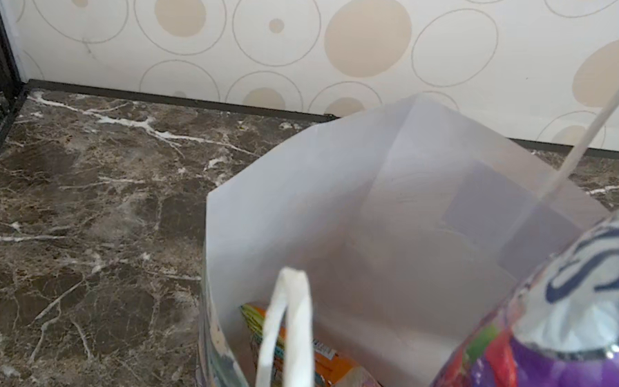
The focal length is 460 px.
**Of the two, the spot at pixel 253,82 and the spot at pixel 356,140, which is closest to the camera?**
spot at pixel 356,140

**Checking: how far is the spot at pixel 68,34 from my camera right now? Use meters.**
0.519

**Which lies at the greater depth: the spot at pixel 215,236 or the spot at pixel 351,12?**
spot at pixel 351,12

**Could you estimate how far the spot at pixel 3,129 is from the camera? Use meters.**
0.484

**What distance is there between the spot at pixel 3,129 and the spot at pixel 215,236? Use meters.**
0.426

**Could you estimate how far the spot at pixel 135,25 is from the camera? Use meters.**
0.517

